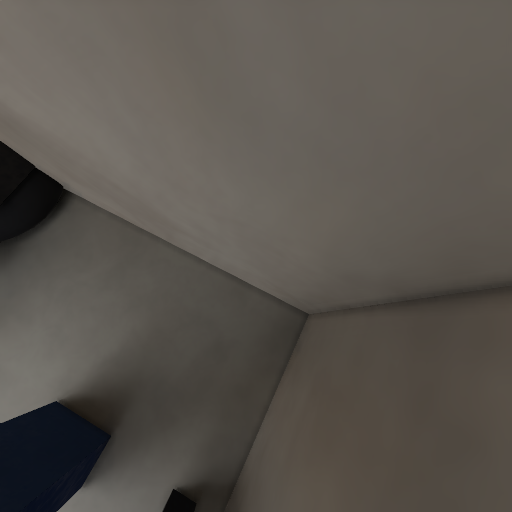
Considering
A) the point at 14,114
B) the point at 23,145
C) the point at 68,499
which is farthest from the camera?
the point at 68,499

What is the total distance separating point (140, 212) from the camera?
1.198 metres

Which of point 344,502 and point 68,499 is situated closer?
point 344,502

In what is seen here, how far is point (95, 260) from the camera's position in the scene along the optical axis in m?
1.622

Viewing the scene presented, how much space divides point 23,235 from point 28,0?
1934mm

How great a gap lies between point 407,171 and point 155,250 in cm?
165.0

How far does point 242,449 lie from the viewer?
1.337 meters

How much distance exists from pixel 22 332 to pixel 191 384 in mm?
1138

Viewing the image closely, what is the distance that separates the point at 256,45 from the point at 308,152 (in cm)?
12.8

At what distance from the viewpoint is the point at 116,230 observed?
5.533 feet

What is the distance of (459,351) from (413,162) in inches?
13.11

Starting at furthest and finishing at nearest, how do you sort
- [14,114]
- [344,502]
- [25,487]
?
[25,487] → [14,114] → [344,502]

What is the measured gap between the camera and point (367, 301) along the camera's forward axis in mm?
740

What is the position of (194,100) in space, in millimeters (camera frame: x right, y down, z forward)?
(-85, -216, 321)

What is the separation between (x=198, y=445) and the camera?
52.63 inches

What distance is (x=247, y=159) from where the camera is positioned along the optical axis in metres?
0.382

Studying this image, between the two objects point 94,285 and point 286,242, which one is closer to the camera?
point 286,242

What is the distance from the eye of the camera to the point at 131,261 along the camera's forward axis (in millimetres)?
1626

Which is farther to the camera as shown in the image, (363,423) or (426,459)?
(363,423)

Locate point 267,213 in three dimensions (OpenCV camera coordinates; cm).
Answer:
(2.6, -9.6, 52.3)

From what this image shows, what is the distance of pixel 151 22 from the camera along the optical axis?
9.83 inches

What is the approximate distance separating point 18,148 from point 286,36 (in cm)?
167.8

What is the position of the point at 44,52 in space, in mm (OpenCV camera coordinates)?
(-351, -338, 385)
